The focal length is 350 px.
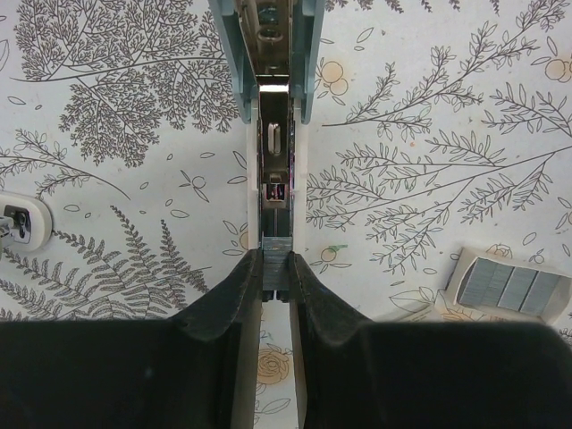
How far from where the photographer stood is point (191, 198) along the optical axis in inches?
7.35

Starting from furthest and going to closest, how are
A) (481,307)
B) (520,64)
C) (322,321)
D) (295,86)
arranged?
(481,307) → (520,64) → (295,86) → (322,321)

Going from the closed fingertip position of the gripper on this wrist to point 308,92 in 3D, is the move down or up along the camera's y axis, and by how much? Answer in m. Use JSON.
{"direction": "up", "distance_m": 0.062}

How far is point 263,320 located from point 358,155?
4.25 inches

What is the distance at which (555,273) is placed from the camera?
180mm

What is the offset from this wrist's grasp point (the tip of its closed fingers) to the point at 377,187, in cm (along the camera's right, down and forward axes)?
(5.2, -3.4, 3.2)

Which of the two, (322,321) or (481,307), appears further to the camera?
(481,307)

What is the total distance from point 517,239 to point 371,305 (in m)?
0.09

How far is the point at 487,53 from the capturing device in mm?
162

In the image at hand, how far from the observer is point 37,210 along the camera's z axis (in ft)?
0.60

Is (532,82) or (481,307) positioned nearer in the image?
(532,82)

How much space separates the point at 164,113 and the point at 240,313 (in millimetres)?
128

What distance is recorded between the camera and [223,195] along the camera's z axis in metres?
0.18

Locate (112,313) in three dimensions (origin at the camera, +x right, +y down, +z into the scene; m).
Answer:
(-0.099, 0.057, 0.207)

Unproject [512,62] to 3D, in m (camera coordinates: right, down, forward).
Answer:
(0.110, -0.073, 0.163)

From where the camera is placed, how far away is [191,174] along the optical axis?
183mm

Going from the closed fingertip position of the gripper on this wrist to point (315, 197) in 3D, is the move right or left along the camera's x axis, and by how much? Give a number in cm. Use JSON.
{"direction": "right", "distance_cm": 2.0}

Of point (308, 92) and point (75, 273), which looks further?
point (75, 273)

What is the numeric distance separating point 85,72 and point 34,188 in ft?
0.23

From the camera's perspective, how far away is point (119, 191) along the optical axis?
0.613 feet

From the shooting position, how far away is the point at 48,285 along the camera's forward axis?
204 mm

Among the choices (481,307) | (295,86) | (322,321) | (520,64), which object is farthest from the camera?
(481,307)

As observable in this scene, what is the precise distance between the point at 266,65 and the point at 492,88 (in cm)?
11.9

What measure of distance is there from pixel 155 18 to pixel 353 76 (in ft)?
0.32

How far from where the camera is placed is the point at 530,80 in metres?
0.17

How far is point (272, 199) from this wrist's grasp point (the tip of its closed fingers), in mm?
27

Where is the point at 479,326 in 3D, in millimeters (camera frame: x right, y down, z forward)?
(19, 11, 34)
